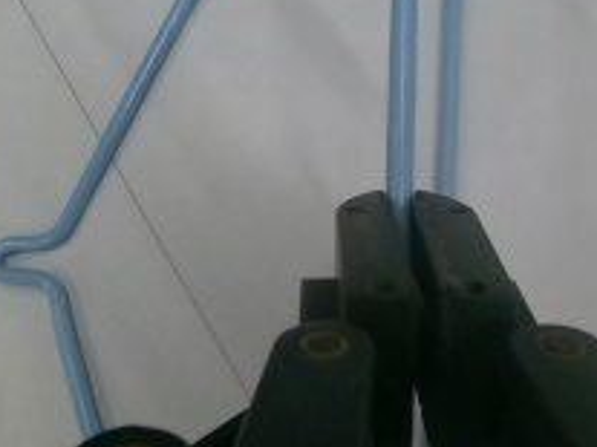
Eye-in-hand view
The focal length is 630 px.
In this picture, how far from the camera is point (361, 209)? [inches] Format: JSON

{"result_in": 4.2}

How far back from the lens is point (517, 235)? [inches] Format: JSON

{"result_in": 5.9}

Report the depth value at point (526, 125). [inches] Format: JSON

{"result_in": 6.0}

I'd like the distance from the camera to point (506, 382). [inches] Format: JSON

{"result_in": 2.8}

